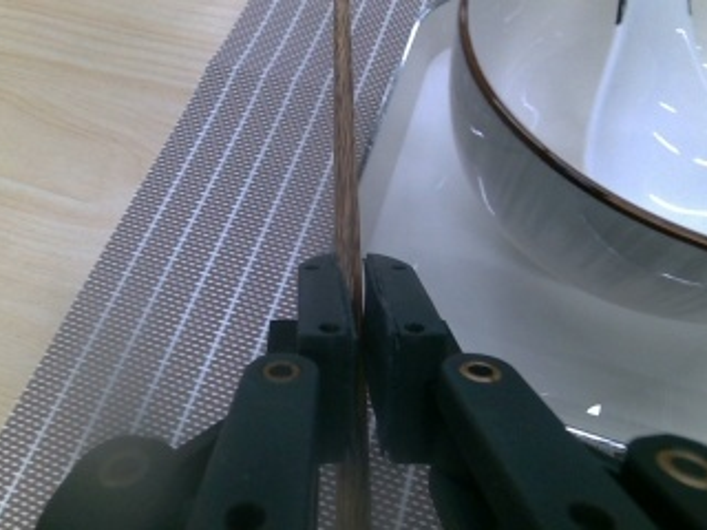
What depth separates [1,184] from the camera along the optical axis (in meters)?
0.168

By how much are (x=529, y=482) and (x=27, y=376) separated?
14.7cm

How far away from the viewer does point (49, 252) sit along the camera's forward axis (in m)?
0.156

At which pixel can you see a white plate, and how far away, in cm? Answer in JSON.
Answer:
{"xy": [458, 288], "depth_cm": 14.9}

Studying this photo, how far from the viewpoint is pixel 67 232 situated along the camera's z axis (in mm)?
160

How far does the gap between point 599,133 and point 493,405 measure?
10.0 cm

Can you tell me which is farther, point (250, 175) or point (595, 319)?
point (250, 175)

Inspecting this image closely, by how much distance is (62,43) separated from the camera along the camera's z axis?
201 mm

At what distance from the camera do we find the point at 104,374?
0.451 ft

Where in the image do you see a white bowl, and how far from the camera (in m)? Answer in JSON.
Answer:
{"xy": [637, 166], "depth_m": 0.135}

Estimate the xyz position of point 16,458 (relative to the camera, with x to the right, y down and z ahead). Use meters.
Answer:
(-0.095, 0.055, 0.127)

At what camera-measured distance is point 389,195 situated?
0.162m

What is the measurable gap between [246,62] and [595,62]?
12.6 centimetres

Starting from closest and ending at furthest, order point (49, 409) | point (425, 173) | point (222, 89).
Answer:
point (49, 409) → point (425, 173) → point (222, 89)

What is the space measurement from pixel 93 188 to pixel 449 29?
0.148 m

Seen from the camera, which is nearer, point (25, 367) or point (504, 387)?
point (504, 387)

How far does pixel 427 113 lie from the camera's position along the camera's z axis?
17.7 cm

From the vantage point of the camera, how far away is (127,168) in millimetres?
171

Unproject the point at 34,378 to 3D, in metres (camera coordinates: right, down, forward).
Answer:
(-0.097, 0.035, 0.137)

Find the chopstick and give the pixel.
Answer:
[343, 142]
